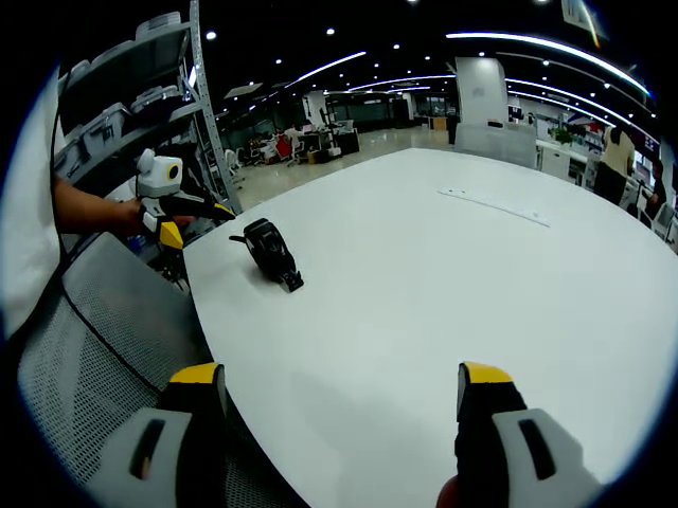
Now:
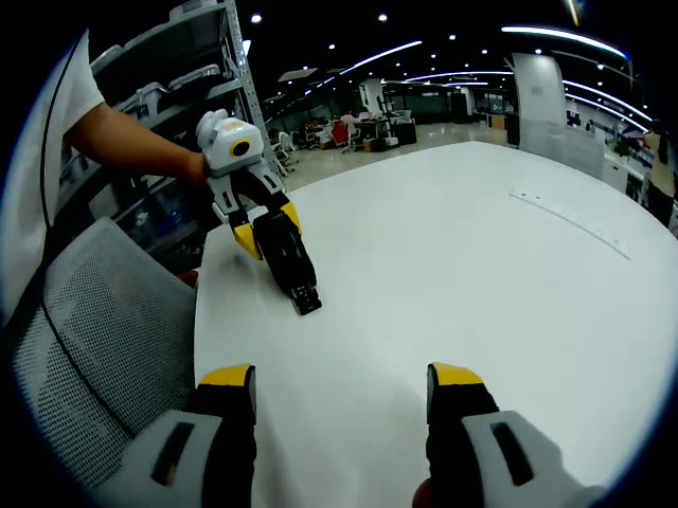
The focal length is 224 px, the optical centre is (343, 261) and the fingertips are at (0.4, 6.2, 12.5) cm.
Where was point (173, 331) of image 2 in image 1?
[180, 331]
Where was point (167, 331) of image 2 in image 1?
[176, 330]
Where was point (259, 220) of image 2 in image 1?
[251, 229]
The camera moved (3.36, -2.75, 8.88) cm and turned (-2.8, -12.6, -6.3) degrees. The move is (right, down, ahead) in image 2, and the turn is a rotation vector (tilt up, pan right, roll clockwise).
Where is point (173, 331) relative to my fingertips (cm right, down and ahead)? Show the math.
In image 1: (180, 331)
Lens distortion: too large to triangulate
Depth ≈ 21.6 cm
Right of the camera ≈ -21.7 cm
Down from the camera ≈ 9.0 cm
From the fingertips = (right, down, depth) - fingertips = (-21.7, 9.0, 21.6) - (0.4, 6.2, 12.5) = (-22.1, 2.8, 9.1) cm
If I closed now, would that point be between the fingertips? no
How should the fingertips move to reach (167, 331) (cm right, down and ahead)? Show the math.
In image 1: (176, 330)
Lens distortion: too large to triangulate
Depth ≈ 20.7 cm
Right of the camera ≈ -21.9 cm
Down from the camera ≈ 8.7 cm
From the fingertips = (right, down, depth) - fingertips = (-21.9, 8.7, 20.7) - (0.4, 6.2, 12.5) = (-22.3, 2.5, 8.2) cm
If I closed now, would that point be between the fingertips? no
